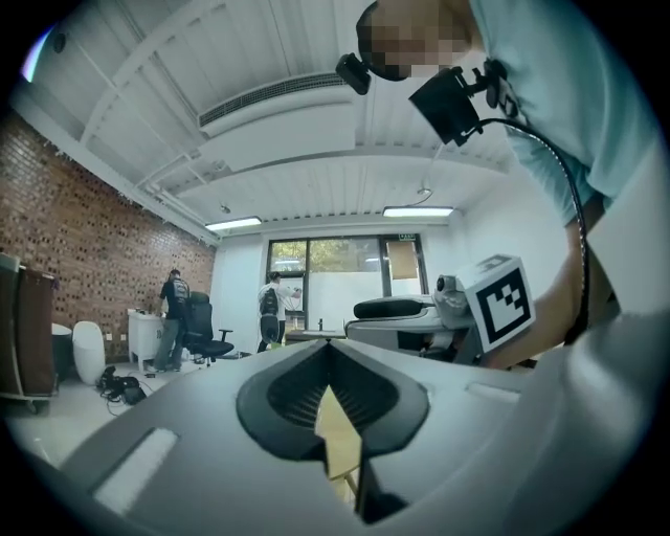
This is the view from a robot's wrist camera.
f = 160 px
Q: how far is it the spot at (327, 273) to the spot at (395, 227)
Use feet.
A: It comes to 6.0 feet.
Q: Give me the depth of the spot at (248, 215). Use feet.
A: 10.1 feet.
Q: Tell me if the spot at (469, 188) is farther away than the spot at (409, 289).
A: nope
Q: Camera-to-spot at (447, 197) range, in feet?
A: Roughly 8.2 feet.
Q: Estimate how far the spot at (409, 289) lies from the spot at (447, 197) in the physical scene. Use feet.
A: The distance is about 6.6 feet.
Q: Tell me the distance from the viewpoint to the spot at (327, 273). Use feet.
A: Depth: 11.3 feet.
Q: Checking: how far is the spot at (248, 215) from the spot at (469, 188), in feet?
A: 14.3 feet
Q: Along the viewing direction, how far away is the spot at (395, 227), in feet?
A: 11.0 feet from the camera.
